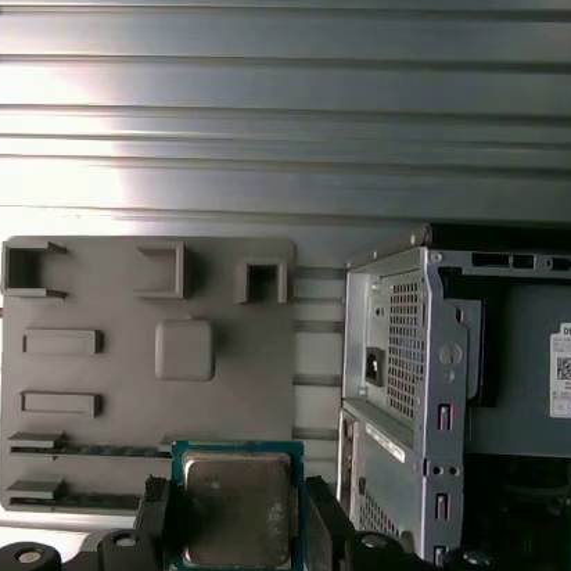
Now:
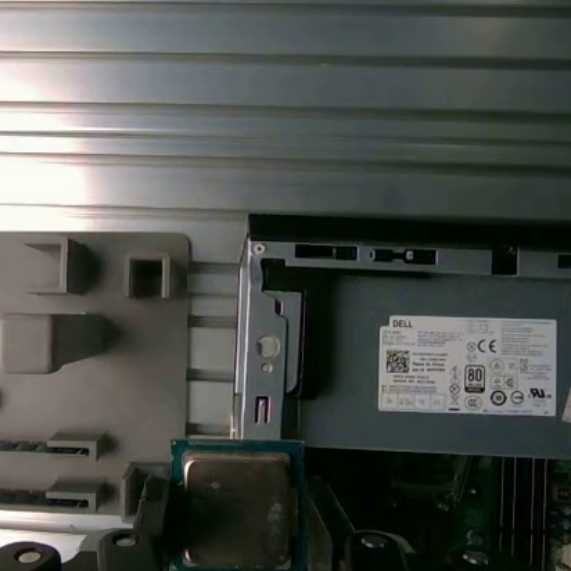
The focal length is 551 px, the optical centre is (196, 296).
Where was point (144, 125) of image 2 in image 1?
[247, 130]
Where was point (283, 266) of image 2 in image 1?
[460, 275]
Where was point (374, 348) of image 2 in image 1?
[545, 355]
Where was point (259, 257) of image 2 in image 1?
[437, 265]
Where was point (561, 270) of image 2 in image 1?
out of view
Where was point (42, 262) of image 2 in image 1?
[148, 267]
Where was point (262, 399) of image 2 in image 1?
[444, 407]
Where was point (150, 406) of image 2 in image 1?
[256, 411]
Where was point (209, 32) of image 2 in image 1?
[312, 37]
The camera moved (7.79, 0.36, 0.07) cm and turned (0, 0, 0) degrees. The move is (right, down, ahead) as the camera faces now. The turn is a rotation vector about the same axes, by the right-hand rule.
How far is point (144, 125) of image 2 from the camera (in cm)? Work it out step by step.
Match in image 1: (247, 130)
Lens distortion: small
With the camera's turn undone = (247, 130) rotated by (0, 0, 0) degrees = (247, 130)
Shift in x = 247 - 144 = 103 px
Pixels from centre = 247 - 196 = 51 px
Depth = (focal length * move right - pixels from centre * move ahead) / shift = (551 * 7.79 - 51 * 0.07) / 103 = (4292.29 - 3.57) / 103 = 4288.72 / 103 = 41.6 cm
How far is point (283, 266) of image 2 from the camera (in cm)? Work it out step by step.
Match in image 1: (460, 275)
Lens distortion: small
With the camera's turn undone = (460, 275) rotated by (0, 0, 0) degrees = (460, 275)
Shift in x = 460 - 283 = 177 px
Pixels from centre = 460 - 196 = 264 px
Depth = (focal length * move right - pixels from centre * move ahead) / shift = (551 * 7.79 - 264 * 0.07) / 177 = (4292.29 - 18.48) / 177 = 4273.81 / 177 = 24.1 cm
